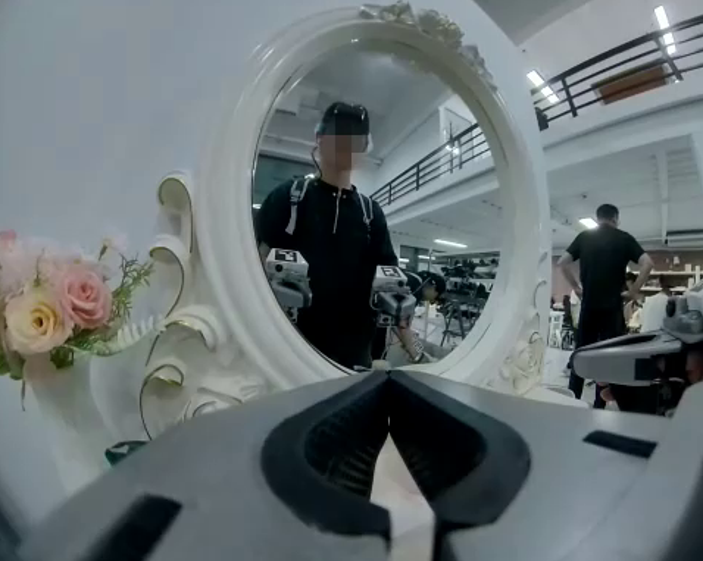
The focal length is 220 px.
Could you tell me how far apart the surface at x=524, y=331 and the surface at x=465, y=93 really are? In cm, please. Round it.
Straight line: 51 centimetres.

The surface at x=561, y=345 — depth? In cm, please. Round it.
About 338 centimetres from the camera.

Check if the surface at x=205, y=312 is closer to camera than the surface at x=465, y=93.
yes

